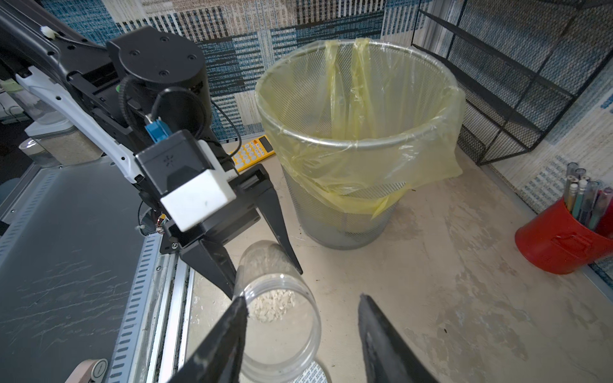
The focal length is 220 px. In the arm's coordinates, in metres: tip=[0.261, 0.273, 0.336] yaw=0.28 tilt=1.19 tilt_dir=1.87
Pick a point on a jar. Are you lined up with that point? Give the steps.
Jar: at (284, 322)
Where the gripper would land if lowered straight down: (308, 331)
Offset right in the image ≈ -0.014 m
Offset up in the image ≈ 0.003 m
Image right, in the arm's axes = (cos(yaw), sin(yaw)) = (cos(0.28), sin(0.28)) = (0.961, 0.276)
Image up, in the arm's axes = (-sin(yaw), cos(yaw)) = (-0.276, 0.961)
Move = offset right × image right + offset up × image up = -0.014 × (0.961, 0.276) + 0.003 × (-0.276, 0.961) = (-0.014, -0.001) m
Goal = tip + move = (0.261, 0.273) + (-0.014, -0.001) = (0.247, 0.272) m
Length of the move = √((-0.014)² + (-0.001)²) = 0.014 m
Lined up (within 0.02 m)? 0.014 < 0.02, so yes
